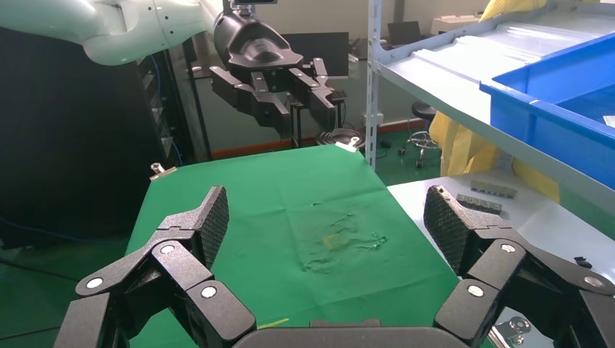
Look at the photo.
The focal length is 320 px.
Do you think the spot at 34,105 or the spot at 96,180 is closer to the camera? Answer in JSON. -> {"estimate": "spot at 34,105"}
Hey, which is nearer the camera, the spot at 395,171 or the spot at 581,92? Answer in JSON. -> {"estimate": "spot at 581,92"}
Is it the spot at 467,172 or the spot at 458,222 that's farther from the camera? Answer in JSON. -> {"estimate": "spot at 467,172"}
